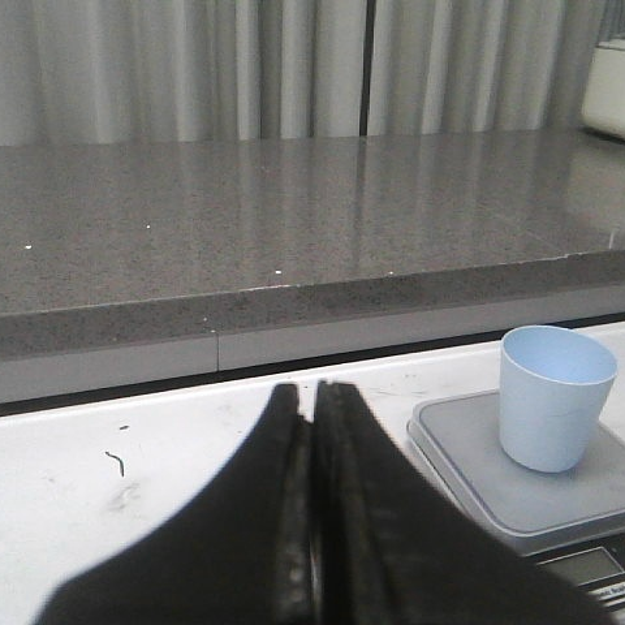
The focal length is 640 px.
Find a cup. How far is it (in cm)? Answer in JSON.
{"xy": [550, 402], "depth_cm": 41.7}
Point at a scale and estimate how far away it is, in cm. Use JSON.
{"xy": [599, 521], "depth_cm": 42.1}
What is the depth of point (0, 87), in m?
1.019
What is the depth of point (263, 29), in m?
1.126
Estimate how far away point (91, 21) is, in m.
1.008
